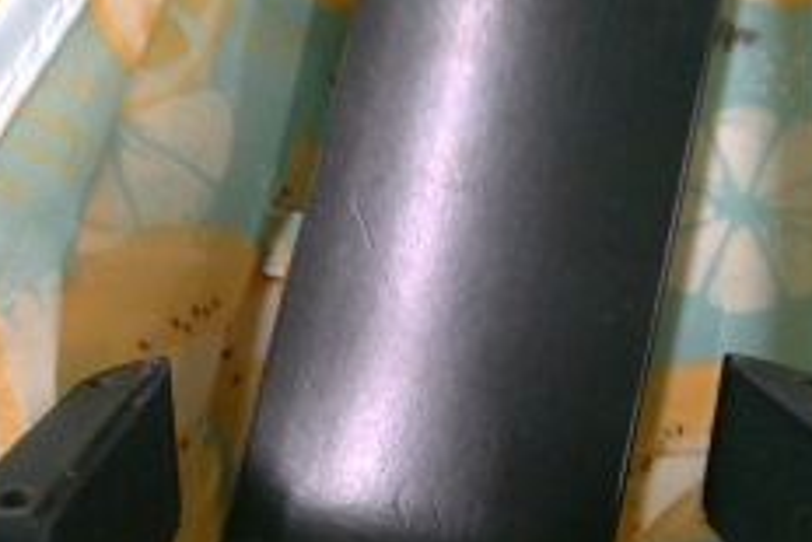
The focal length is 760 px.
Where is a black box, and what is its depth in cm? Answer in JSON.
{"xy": [477, 291], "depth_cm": 10.4}
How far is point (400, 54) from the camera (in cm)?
11.1
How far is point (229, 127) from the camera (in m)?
0.120
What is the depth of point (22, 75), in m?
0.095
